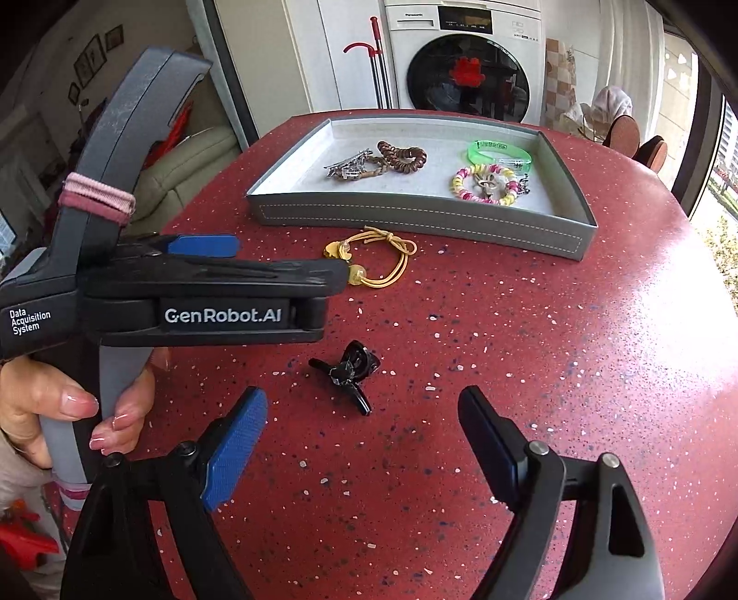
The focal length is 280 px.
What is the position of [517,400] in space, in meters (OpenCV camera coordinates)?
(0.084, 0.046, 0.132)

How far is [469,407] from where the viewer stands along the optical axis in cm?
10.2

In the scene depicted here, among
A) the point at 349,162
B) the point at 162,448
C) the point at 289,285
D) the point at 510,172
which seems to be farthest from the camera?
the point at 349,162

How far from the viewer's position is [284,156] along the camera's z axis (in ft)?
0.878

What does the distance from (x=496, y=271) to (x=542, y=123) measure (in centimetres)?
123.8

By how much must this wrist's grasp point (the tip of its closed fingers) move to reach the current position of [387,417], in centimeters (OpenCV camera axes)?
(1.2, 1.6, 1.1)

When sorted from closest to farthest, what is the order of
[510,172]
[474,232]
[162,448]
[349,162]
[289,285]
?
[289,285]
[162,448]
[474,232]
[510,172]
[349,162]

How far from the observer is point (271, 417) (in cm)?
14.8

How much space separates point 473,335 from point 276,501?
0.474ft

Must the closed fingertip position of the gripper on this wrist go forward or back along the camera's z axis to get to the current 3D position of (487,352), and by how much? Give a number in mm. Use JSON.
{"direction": "forward", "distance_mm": 22}

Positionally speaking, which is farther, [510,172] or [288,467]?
[510,172]

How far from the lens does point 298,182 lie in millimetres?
290

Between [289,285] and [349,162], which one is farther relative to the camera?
[349,162]

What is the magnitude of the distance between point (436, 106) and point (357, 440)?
1.253m

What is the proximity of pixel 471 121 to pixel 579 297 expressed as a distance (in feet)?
0.866

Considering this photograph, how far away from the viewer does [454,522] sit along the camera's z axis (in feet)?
0.339

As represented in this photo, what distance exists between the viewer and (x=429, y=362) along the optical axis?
15.4 centimetres

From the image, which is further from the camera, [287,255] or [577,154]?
[577,154]

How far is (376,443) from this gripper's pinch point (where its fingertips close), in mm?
29

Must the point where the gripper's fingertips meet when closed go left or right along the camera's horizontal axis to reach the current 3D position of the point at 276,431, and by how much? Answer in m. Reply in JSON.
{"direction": "left", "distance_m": 0.048}

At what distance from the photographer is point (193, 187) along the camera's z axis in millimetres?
865

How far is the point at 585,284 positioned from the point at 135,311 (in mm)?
256

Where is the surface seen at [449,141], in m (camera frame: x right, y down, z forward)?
(0.114, -0.223, 0.303)

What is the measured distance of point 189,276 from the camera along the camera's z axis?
2.89 inches

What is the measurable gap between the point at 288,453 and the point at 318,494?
0.027m

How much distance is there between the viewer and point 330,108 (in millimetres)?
955

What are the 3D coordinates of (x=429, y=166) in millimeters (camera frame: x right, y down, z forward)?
(73, -158, 266)
